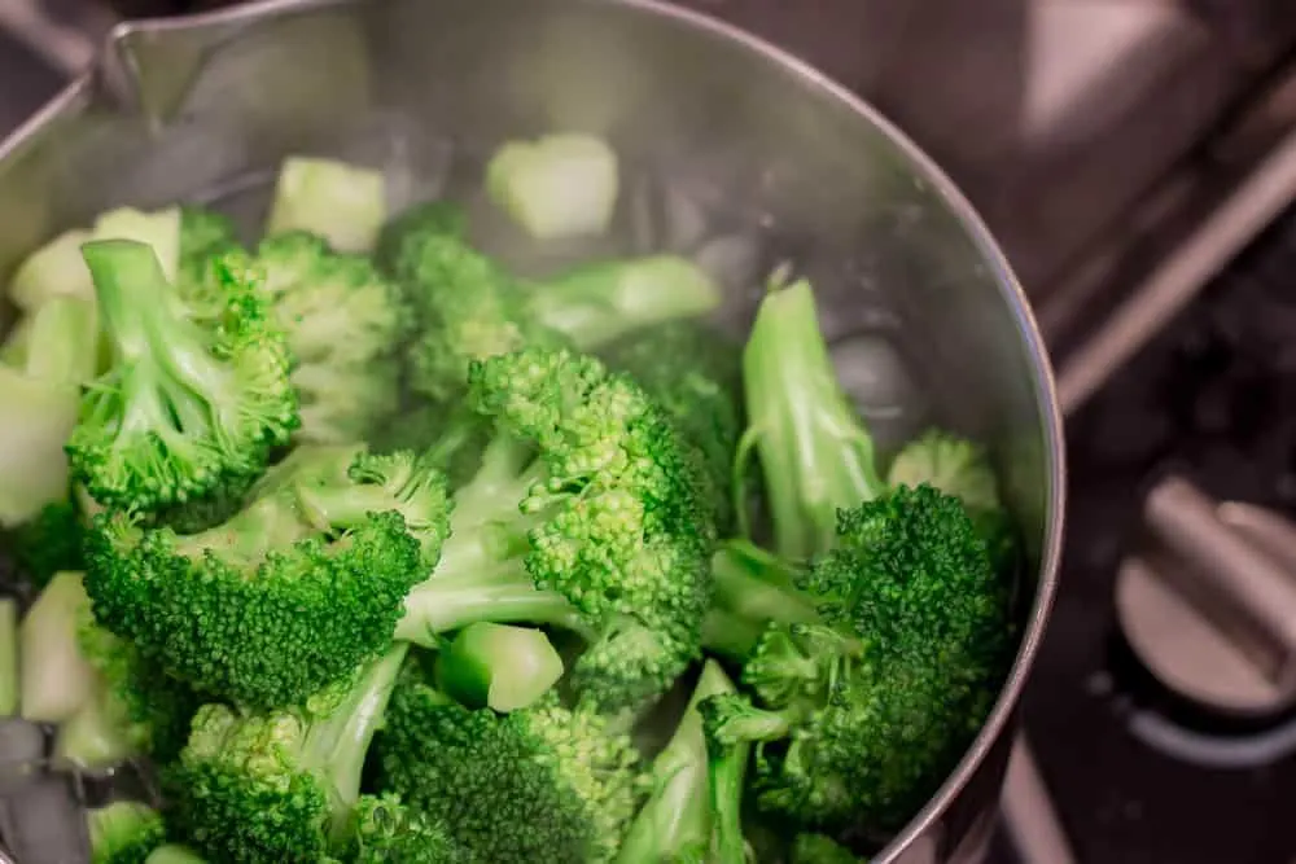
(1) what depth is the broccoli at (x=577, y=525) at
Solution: 33.0 centimeters
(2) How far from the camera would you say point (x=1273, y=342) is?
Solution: 44.3 centimeters
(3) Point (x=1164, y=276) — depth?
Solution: 43.7 centimeters
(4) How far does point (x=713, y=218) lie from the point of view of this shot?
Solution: 41.8 centimeters
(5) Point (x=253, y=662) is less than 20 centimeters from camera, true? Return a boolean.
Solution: false
